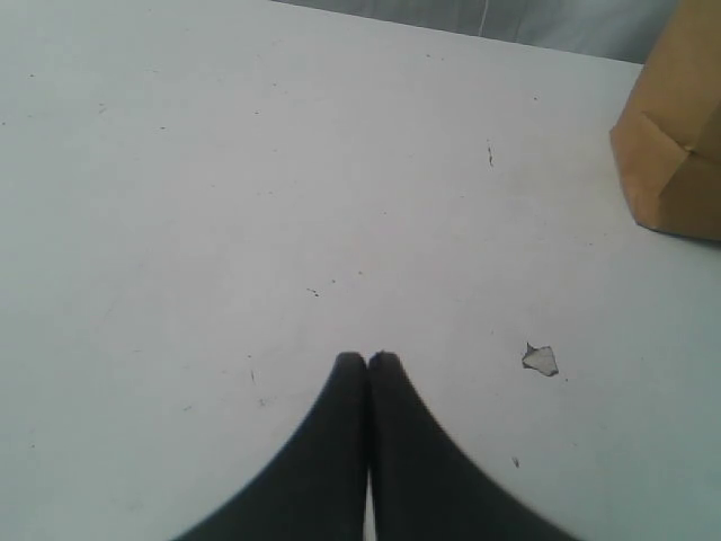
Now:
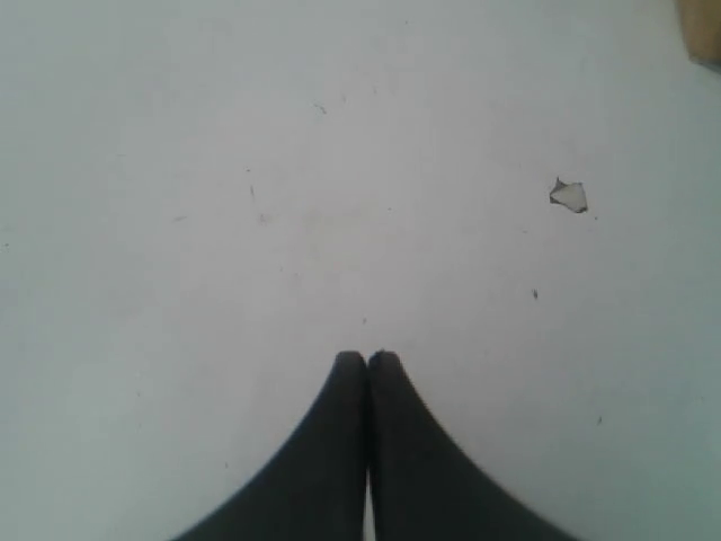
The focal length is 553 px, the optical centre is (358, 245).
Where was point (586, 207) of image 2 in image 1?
[557, 371]
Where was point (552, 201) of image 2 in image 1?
[525, 366]
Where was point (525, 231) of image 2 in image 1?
[502, 396]
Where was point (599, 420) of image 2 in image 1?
out of view
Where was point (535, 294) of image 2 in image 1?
[515, 462]
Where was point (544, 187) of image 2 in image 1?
[517, 353]
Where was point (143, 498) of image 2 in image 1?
out of view
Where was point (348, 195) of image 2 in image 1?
hidden
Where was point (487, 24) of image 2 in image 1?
[456, 205]
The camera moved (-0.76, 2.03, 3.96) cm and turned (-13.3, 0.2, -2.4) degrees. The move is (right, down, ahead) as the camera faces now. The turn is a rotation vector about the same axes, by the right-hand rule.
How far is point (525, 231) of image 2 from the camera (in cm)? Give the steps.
In image 1: (502, 396)
Lens distortion: small
With the camera's turn undone = (502, 396) rotated by (13.3, -0.2, 2.4) degrees = (491, 270)
Shift in y = 270 - 231 = 39 px
Pixels from centre = 270 - 245 = 25 px
Depth = (focal length · move down - pixels from centre · move ahead) / shift = (553 · 2.03 - 25 · 3.96) / 39 = (1122.59 - 99) / 39 = 1023.59 / 39 = 26.2 cm
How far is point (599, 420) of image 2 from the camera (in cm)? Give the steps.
In image 1: out of view, so can't triangulate
Estimated depth ≈ 22.3 cm
